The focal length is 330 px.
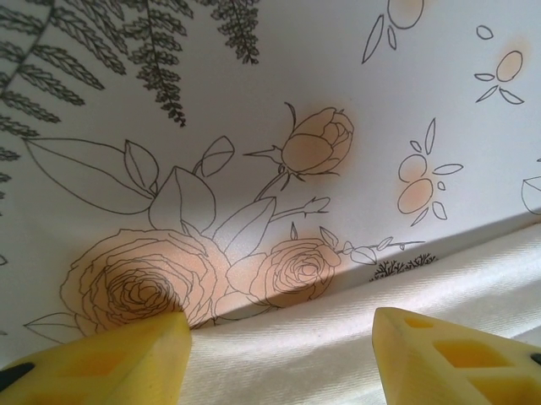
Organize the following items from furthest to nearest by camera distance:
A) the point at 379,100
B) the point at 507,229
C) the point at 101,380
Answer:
1. the point at 507,229
2. the point at 379,100
3. the point at 101,380

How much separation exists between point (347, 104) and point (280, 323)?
6.7 centimetres

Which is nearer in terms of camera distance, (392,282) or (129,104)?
(129,104)

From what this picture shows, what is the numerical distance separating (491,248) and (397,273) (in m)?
0.04

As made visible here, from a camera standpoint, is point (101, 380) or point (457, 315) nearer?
point (101, 380)

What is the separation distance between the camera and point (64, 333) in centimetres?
8.2

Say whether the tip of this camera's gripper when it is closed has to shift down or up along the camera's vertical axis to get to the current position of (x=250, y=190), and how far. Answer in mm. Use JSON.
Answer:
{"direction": "up", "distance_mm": 37}

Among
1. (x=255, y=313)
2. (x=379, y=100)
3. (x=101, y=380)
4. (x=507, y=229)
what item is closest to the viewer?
(x=101, y=380)

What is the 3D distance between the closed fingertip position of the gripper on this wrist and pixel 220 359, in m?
0.02

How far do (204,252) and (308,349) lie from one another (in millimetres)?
51

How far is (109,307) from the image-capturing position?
0.08 m

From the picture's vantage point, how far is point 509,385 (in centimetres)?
5.8

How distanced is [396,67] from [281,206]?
4.4cm

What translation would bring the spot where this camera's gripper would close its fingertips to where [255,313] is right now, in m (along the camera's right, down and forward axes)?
(-0.007, -0.001, 0.007)

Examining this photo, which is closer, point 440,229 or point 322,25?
point 322,25

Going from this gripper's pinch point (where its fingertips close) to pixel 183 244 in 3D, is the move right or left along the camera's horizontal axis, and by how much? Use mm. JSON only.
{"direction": "left", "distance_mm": 24}

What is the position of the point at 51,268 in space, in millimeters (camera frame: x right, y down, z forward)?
(-50, 15, 74)

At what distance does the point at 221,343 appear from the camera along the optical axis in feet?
0.32

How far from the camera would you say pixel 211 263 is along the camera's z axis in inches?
3.42

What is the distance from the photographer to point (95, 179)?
0.223 ft

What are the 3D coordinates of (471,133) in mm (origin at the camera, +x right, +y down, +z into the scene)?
(57, -20, 95)

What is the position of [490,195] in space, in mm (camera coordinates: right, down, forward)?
(73, -3, 110)

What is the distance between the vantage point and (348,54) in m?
0.07

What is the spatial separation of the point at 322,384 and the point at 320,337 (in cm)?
1.9

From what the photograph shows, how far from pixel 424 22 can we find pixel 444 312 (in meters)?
0.10

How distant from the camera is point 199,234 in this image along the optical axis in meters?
0.08

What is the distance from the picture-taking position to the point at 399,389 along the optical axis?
7.5 centimetres
